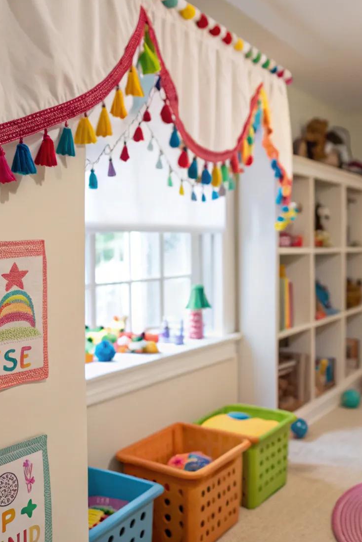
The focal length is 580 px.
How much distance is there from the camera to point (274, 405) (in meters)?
3.09

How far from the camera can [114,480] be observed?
2.00m

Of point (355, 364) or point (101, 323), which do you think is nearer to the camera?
point (101, 323)

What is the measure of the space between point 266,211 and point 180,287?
62cm

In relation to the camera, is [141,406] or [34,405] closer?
[34,405]

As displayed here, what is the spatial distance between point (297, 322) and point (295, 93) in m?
1.57

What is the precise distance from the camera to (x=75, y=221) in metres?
1.59

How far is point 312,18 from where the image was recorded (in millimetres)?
2711

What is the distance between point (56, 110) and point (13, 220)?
30cm

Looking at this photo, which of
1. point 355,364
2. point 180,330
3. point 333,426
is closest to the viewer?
point 180,330

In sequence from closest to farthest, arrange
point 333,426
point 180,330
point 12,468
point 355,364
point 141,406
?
point 12,468 → point 141,406 → point 180,330 → point 333,426 → point 355,364

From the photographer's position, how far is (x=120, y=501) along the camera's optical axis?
1.99 meters

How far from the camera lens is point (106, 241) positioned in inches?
102

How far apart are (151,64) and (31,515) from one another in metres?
1.35

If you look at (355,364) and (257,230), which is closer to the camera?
(257,230)

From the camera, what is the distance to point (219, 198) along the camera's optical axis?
10.1ft

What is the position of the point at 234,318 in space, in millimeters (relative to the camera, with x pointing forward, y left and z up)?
(3200, -294, -257)

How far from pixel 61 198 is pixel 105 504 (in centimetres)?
109

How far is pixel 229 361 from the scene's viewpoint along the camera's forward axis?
3072 mm

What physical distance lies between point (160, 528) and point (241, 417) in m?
0.72

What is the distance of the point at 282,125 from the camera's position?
282 centimetres

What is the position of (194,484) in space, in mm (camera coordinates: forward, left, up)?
(1996, -46, -722)

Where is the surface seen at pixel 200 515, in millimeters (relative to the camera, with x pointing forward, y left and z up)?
(2041, -66, -841)
